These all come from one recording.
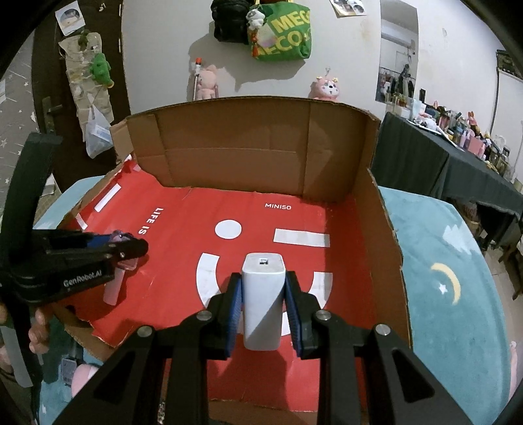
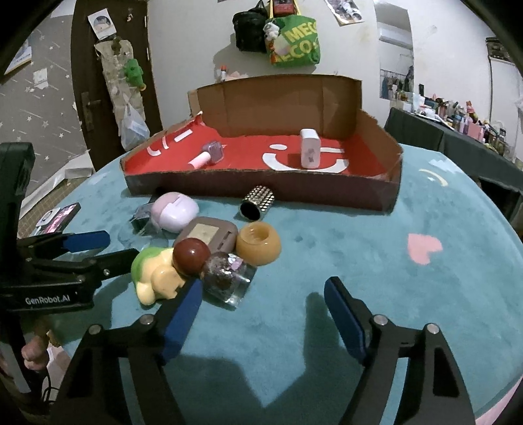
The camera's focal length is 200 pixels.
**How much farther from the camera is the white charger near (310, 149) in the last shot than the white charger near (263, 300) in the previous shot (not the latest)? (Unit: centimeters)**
14.2 centimeters

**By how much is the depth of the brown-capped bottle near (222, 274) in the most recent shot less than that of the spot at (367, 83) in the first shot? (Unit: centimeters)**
76.9 centimeters

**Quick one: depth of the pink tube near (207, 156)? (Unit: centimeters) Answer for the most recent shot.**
approximately 28.5 centimeters

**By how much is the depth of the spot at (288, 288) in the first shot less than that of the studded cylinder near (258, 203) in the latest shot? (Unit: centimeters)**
7.9 centimeters

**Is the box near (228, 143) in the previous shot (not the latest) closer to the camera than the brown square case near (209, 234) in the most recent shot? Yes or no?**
no

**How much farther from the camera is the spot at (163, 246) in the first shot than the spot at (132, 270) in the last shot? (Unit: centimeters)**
10.0 centimeters

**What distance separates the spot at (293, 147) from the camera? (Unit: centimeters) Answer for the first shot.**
approximately 23.3 centimeters

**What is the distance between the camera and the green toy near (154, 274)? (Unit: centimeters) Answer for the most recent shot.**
approximately 11.4 centimeters

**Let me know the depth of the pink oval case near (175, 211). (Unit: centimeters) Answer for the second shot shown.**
approximately 17.3 centimeters

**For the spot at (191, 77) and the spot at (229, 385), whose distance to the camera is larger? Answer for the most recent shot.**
the spot at (191, 77)

